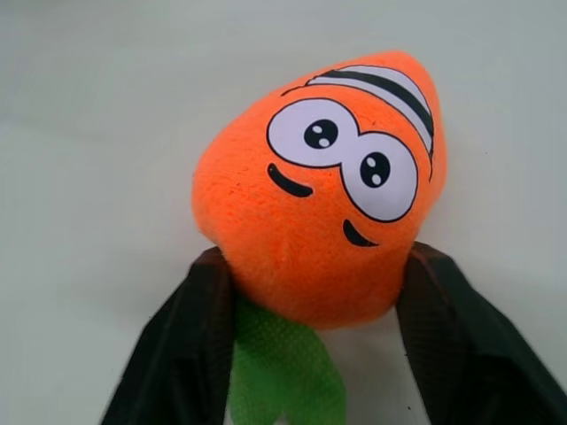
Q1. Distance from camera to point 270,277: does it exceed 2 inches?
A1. yes

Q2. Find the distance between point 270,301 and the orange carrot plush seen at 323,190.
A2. As the crow flies, point 270,301 to the orange carrot plush seen at 323,190 is 1.1 inches.

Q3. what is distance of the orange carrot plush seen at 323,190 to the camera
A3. Measured from the camera, the orange carrot plush seen at 323,190 is 3.1 inches away.

